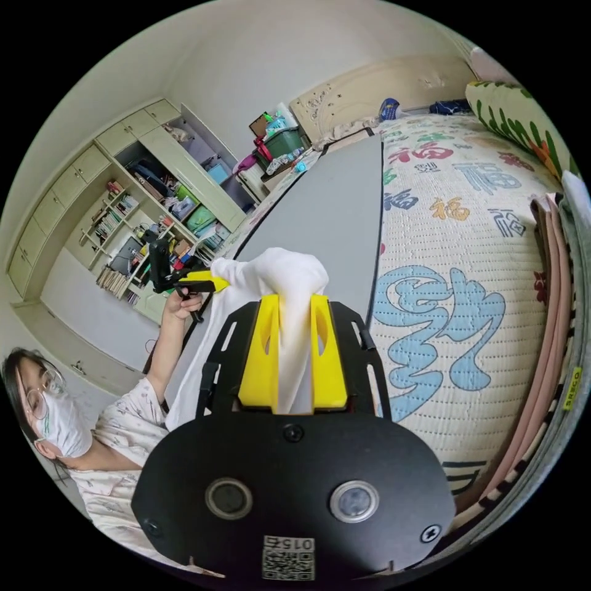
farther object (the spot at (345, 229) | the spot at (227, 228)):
The spot at (227, 228).
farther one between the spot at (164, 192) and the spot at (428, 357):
The spot at (164, 192).
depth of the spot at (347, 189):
462 millimeters.
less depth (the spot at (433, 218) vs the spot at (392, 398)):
The spot at (392, 398).
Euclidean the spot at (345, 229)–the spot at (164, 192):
3385 millimeters.
